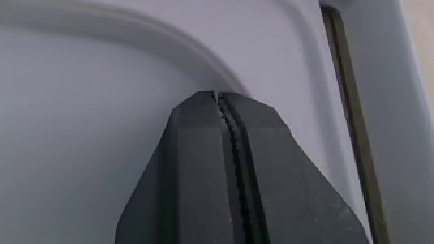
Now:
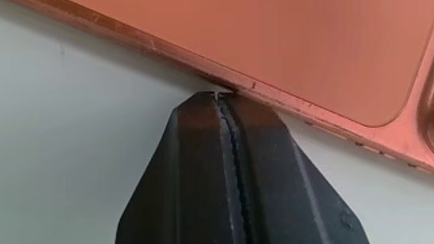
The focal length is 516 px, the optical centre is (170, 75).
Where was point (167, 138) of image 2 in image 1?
on the gripper
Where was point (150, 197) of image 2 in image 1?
on the gripper
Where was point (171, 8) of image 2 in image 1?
out of view
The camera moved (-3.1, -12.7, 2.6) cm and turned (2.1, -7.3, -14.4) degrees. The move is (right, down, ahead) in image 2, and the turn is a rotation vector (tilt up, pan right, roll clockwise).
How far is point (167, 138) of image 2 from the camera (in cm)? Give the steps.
Same point in image 1: it moves with the camera, so can't triangulate
Estimated depth: about 7.4 cm
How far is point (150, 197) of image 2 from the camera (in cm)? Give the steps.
Same point in image 1: it moves with the camera, so can't triangulate
Estimated depth: about 6.7 cm
